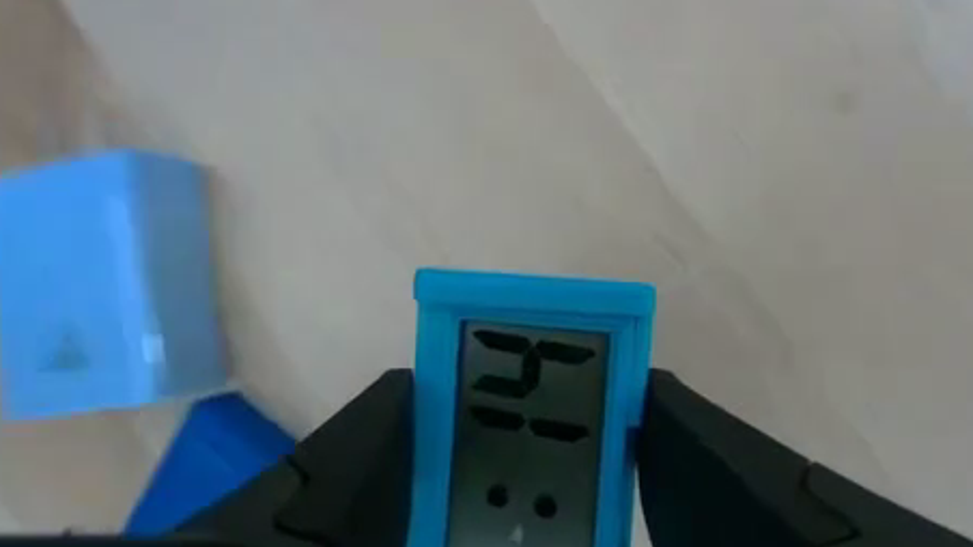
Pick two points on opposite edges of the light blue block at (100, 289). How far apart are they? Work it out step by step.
Physical size: about 5.4 cm
Edge pixels: (85, 157), (114, 407)
Apparent size = sqrt((114 - 85)^2 + (407 - 157)^2) = 252 px
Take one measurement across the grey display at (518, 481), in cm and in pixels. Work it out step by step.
Physical size: about 2.1 cm
Edge pixels: (451, 476), (597, 488)
Apparent size = sqrt((597 - 451)^2 + (488 - 476)^2) = 146 px
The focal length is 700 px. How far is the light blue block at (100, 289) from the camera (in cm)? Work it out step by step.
Distance = focal length * physical size / apparent size = 700 * 5.4 / 252 = 15.0 cm
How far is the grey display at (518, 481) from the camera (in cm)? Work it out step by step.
Distance = focal length * physical size / apparent size = 700 * 2.1 / 146 = 10.1 cm
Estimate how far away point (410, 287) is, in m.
0.16
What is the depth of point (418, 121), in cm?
15.6
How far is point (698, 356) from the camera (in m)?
0.14
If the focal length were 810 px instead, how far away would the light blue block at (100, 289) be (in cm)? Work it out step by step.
Distance = focal length * physical size / apparent size = 810 * 5.4 / 252 = 17.4 cm
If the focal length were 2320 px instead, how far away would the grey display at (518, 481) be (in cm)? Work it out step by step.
Distance = focal length * physical size / apparent size = 2320 * 2.1 / 146 = 33.4 cm
